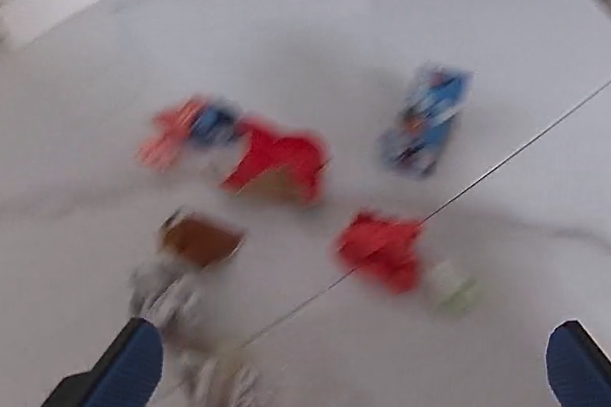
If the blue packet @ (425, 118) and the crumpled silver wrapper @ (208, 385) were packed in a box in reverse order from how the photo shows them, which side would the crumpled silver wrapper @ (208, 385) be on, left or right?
Right
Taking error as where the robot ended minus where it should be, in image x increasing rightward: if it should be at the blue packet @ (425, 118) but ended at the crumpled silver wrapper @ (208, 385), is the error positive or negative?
Negative
